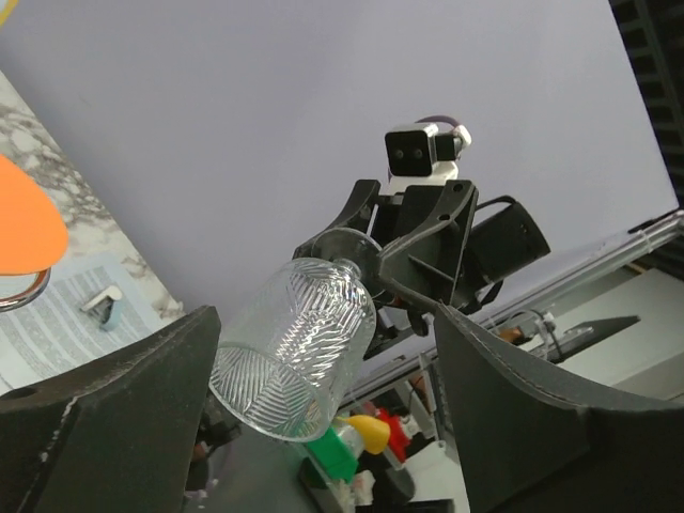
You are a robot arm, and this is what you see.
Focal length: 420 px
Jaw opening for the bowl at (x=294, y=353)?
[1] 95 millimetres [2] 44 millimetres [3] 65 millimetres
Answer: 3
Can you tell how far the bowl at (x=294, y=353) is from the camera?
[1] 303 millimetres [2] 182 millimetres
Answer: 2
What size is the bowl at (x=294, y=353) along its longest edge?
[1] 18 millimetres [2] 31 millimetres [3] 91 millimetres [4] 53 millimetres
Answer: 3
